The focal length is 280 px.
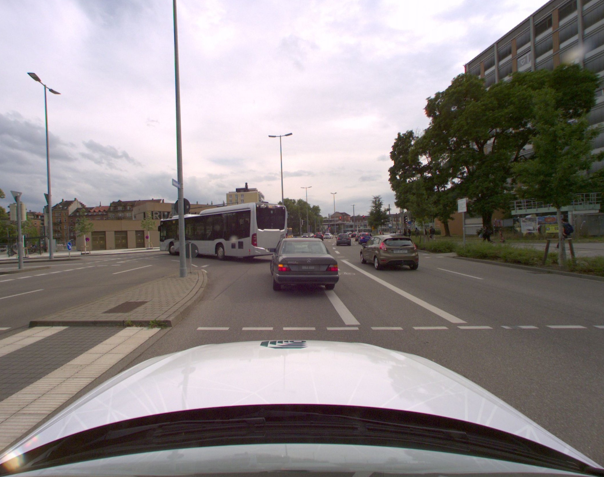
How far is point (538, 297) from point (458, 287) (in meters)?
1.60

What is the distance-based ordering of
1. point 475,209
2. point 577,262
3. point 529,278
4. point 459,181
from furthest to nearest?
point 459,181, point 475,209, point 577,262, point 529,278

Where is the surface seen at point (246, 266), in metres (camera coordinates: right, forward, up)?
(-2.71, 13.21, -1.32)

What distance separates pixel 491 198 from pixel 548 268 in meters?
24.0

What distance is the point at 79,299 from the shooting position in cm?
635

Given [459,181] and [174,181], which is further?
[459,181]

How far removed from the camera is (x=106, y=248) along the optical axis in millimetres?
39974

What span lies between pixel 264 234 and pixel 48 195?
16371 millimetres

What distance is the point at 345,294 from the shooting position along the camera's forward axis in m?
7.09

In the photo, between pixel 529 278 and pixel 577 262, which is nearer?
pixel 529 278

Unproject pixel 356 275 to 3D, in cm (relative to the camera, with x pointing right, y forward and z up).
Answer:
(191, 1037, -132)

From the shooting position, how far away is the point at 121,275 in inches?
419

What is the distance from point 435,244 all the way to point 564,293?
45.3 feet

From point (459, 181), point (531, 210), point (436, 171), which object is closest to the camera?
point (531, 210)

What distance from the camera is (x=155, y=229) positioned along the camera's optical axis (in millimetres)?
38695

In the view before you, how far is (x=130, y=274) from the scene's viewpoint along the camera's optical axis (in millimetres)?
10628

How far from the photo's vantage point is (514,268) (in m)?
12.0

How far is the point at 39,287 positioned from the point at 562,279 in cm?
1608

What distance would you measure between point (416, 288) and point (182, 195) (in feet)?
25.8

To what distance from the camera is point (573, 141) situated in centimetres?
1034

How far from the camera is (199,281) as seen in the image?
8243 mm

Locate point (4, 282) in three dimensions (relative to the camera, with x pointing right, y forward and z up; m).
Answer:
(-10.74, 9.19, -1.55)

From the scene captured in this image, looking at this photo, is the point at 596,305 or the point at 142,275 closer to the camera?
the point at 596,305
